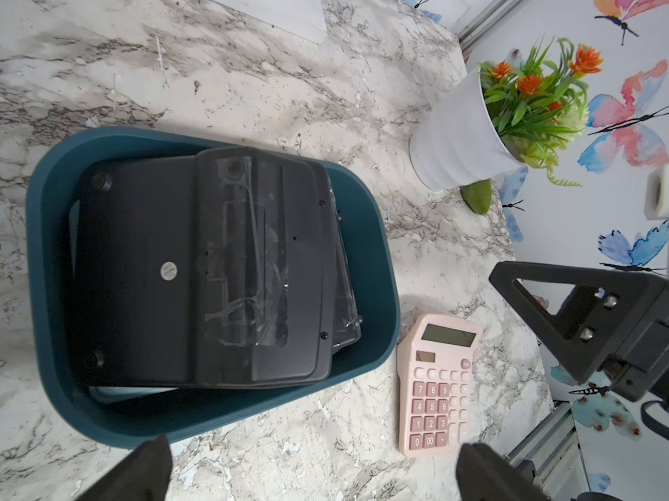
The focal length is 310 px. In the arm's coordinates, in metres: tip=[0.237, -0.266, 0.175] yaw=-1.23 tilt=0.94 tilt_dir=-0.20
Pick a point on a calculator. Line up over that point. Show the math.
Calculator: pixel (435, 351)
Spot straight below the gripper: (211, 424)
Error right in the picture ≈ 0.259 m
Error up in the picture ≈ 0.050 m
Picture right, in the arm's axes = (cos(yaw), sin(yaw)) = (cos(-1.23), sin(-1.23)) = (0.334, -0.942)
Picture up, in the arm's axes = (-sin(yaw), cos(yaw)) = (0.942, 0.334)
Move = error right × picture right + error up × picture up = 0.259 × (0.334, -0.942) + 0.050 × (0.942, 0.334) = (0.134, -0.227) m
New position = tip + move = (0.237, -0.266) + (0.134, -0.227) = (0.371, -0.493) m
Distance to move = √(0.134² + (-0.227)²) = 0.264 m
Lined up before moving (within 0.02 m)? 0.264 ≥ 0.02, so no
